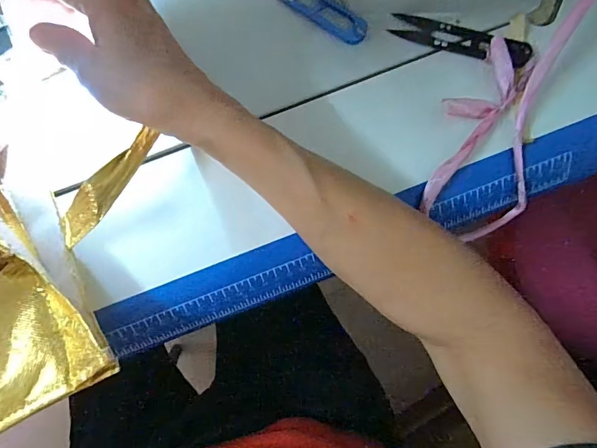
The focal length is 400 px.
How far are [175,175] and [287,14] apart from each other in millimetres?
148

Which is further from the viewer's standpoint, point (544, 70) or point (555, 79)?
point (555, 79)

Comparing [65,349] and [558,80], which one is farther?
[558,80]

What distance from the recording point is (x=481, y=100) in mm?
295

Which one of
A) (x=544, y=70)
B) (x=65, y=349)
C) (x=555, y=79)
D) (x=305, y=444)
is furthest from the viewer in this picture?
(x=305, y=444)

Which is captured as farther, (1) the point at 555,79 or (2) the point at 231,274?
(1) the point at 555,79

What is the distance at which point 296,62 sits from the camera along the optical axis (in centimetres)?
29.8

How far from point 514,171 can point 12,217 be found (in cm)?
35.9

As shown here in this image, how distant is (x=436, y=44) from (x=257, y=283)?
0.217 m

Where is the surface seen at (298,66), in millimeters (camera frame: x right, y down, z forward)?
(-1, -117, 298)

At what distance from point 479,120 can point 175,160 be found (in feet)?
0.722

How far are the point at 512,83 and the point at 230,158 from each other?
0.682 feet

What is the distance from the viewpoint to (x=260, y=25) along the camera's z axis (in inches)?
11.90

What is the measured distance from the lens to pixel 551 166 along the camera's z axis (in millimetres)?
311

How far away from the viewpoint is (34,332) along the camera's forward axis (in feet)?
0.823

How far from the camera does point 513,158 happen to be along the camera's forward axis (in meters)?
0.301

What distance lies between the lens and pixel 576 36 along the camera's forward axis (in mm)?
324

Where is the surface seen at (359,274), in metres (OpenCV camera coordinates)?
(0.039, 0.033, 0.268)

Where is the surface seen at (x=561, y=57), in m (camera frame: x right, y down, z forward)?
(0.198, -0.127, 0.323)

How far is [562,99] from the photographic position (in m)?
0.312

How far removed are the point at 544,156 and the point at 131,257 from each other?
0.304m

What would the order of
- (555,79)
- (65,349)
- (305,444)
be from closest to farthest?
(65,349), (555,79), (305,444)

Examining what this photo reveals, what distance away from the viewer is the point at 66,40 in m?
0.216
